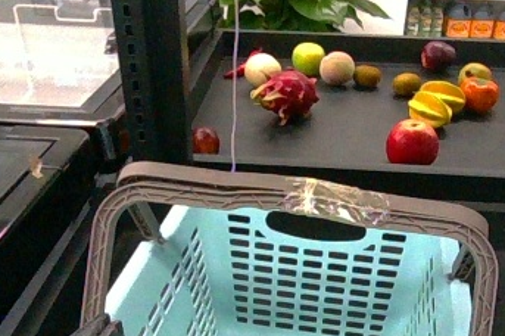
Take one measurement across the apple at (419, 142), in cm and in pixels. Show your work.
Real size: about 9.6 cm
Endpoints: (386, 142), (439, 142)
Apparent size = 439 - 386 = 53 px
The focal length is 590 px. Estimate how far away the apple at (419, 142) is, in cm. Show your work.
Distance from the camera = focal length * real size / apparent size = 590 * 9.6 / 53 = 106.9 cm
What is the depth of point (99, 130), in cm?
88.5
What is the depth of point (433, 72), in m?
1.528
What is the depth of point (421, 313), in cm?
59.4
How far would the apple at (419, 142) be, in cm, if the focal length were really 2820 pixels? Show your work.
Distance from the camera = focal length * real size / apparent size = 2820 * 9.6 / 53 = 510.8 cm
